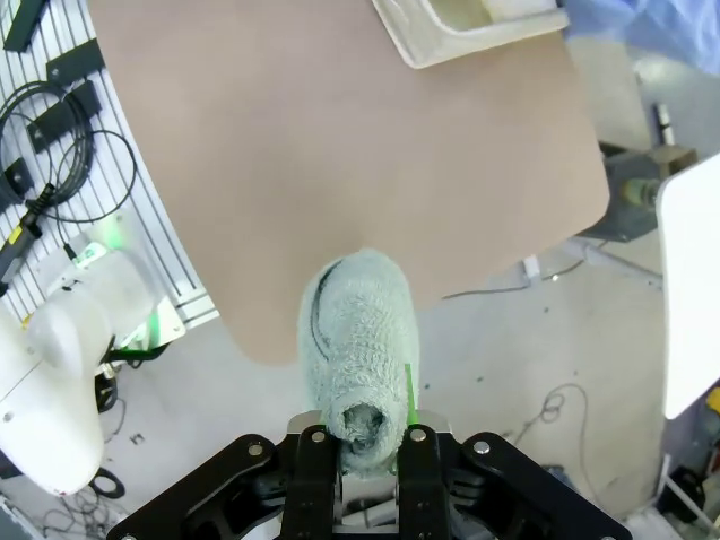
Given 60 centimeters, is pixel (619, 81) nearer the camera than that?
Nope.
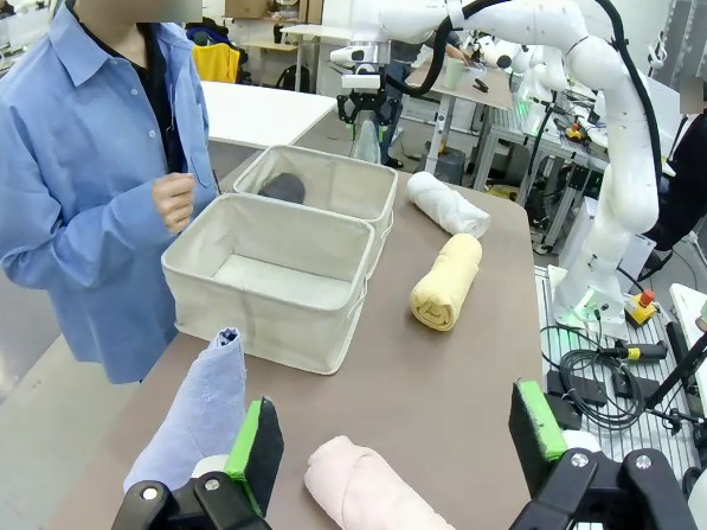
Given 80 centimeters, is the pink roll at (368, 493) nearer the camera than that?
Yep.
